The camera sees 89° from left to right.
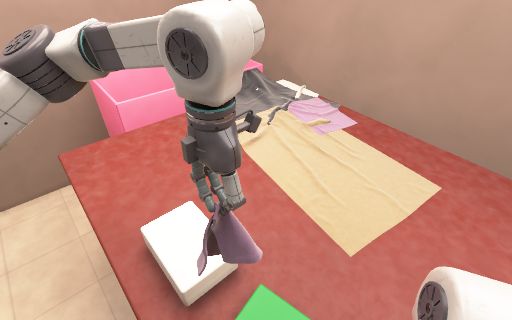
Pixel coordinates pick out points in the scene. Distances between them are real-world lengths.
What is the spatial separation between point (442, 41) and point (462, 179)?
66.5 centimetres

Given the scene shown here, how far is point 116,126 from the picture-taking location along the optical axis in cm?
156.4

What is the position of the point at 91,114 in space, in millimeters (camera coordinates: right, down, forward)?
(-1201, -332, 1902)

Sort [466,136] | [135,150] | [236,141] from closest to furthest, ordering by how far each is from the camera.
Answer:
[236,141], [135,150], [466,136]

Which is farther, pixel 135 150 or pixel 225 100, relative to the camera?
pixel 135 150

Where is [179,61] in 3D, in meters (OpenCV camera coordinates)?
(-0.072, -0.093, 0.247)

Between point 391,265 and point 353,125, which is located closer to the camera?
point 391,265

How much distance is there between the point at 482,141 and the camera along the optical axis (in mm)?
1293

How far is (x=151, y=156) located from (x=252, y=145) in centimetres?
47.8

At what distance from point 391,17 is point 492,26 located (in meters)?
0.44

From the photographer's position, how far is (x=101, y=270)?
1.53 m

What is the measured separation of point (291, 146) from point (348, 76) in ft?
2.43

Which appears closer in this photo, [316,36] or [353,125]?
[353,125]

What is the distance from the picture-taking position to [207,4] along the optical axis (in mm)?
237

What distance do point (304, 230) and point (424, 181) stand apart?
2.072 feet

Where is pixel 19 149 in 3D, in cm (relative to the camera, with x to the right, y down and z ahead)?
(-155.5, -6.9, 171.3)

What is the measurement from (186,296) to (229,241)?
1.079 feet

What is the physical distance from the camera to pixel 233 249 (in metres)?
0.46

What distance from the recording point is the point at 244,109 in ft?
5.21

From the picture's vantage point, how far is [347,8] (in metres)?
1.53

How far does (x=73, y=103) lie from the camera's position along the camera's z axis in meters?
1.79

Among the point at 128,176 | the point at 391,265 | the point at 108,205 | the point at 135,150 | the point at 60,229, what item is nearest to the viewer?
the point at 391,265

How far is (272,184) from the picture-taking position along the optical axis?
3.579ft
